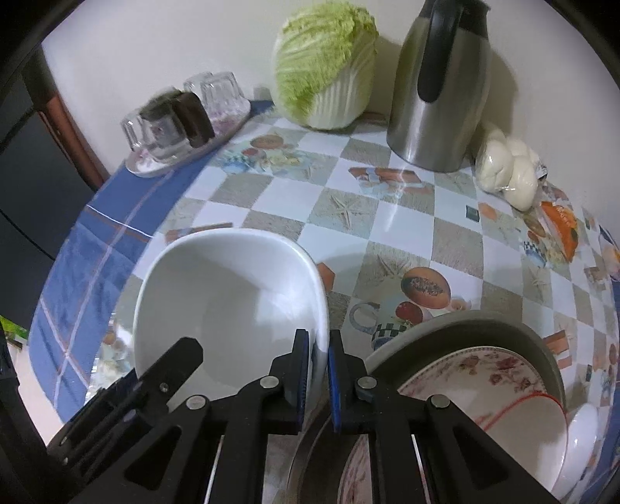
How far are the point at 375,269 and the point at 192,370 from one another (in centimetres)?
17.3

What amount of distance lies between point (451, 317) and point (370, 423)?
10.2cm

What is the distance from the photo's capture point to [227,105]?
1.154 ft

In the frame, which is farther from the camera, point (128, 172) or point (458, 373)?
point (128, 172)

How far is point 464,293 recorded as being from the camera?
0.202 metres

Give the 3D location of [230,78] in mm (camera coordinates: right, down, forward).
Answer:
(-151, -352, 304)

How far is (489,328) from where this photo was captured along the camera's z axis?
0.128 metres

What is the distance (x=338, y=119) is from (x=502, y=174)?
241 millimetres

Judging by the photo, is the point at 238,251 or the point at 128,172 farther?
the point at 128,172

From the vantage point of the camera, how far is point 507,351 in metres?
0.120

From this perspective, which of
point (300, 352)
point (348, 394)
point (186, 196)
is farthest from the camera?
point (186, 196)

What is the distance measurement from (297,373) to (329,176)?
0.249 meters

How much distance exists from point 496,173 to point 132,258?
0.483 metres

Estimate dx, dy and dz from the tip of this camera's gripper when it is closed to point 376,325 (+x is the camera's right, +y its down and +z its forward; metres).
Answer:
(0.053, 0.008, 0.066)

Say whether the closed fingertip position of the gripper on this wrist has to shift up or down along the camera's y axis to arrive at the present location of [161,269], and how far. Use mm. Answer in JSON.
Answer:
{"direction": "up", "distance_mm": 39}

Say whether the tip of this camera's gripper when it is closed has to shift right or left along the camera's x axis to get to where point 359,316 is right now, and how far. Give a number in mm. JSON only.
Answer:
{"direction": "right", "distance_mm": 38}

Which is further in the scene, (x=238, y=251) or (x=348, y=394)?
(x=238, y=251)

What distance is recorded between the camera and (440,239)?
0.750ft

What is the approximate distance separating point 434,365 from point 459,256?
0.146m

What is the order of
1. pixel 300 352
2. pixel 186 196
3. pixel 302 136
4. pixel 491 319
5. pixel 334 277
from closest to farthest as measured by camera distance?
pixel 300 352 < pixel 491 319 < pixel 334 277 < pixel 186 196 < pixel 302 136

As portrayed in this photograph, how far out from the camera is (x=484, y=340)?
128 millimetres

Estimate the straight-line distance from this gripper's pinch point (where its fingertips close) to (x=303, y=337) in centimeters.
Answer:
2.3

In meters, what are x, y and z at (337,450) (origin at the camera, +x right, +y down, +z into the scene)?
(0.013, 0.098, 0.105)

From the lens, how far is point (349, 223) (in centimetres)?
24.2

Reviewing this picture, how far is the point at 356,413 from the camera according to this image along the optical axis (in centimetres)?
6.6

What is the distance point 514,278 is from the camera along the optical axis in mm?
204

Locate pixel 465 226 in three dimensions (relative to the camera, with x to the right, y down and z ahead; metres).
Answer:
(0.178, -0.055, 0.235)
